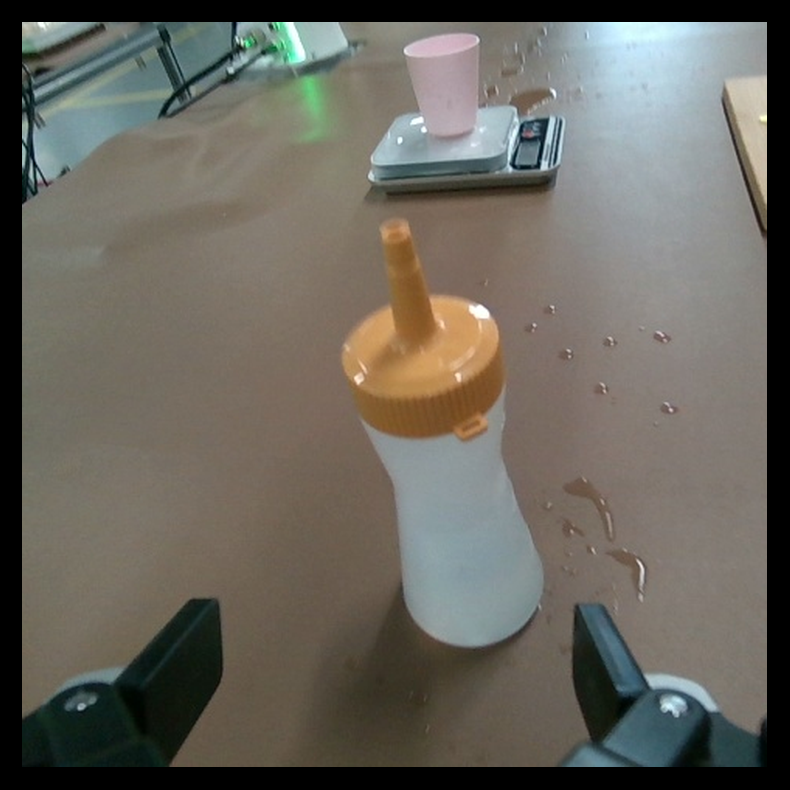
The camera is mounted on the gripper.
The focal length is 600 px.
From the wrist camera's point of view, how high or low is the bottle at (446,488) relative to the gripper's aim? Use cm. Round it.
up: 2 cm
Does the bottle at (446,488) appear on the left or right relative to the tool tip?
right
